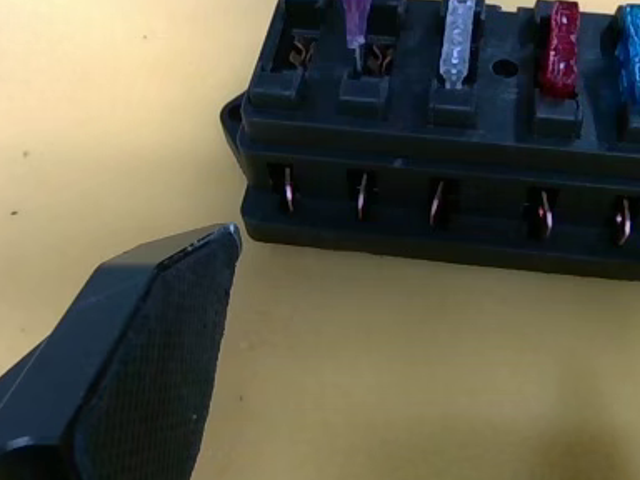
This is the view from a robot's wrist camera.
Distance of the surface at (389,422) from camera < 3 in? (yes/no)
no
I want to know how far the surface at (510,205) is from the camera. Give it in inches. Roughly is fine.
about 5 in
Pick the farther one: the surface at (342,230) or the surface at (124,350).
the surface at (342,230)
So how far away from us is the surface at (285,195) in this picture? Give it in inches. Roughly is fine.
about 5 in
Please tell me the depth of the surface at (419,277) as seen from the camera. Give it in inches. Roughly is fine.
about 5 in
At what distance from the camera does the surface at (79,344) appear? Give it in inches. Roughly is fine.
about 3 in
